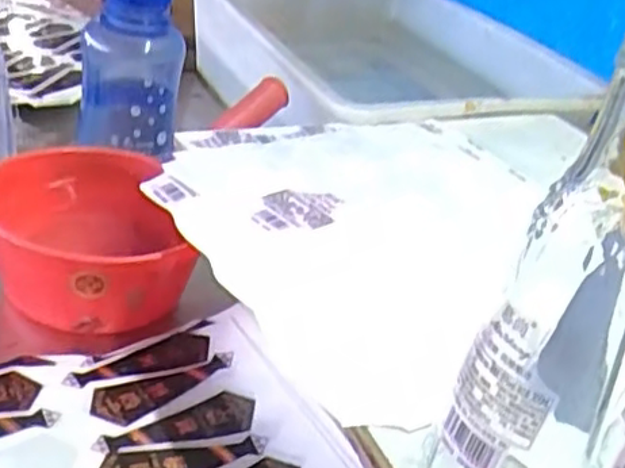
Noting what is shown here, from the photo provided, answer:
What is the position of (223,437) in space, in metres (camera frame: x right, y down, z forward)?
(-0.058, 0.134, 0.506)

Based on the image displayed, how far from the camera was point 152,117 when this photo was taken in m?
0.705

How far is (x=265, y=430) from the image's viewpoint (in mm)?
514

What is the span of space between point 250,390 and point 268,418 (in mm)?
28

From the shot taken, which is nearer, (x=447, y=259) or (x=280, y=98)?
(x=447, y=259)

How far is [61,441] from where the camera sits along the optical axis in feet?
1.555

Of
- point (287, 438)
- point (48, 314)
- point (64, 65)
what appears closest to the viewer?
point (287, 438)

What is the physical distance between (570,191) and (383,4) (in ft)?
3.358

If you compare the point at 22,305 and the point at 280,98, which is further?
the point at 280,98

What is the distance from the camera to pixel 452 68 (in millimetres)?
1258

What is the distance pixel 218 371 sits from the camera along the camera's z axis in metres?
0.558

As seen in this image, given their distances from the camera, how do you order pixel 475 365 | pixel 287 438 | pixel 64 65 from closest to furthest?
pixel 475 365, pixel 287 438, pixel 64 65

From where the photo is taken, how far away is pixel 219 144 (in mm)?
650

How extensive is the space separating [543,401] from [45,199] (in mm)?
486

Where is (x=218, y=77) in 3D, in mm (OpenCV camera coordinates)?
(-127, -211, 1066)

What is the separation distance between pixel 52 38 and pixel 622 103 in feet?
3.143

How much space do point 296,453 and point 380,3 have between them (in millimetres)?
905

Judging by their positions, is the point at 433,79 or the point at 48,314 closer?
the point at 48,314

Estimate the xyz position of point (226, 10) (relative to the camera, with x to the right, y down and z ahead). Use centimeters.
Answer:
(-10.7, -27.8, 98.3)

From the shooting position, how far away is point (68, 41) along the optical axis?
105.3cm

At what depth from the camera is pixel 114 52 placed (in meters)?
0.700

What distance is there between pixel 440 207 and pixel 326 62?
658 mm

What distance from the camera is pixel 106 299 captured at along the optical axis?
548 millimetres
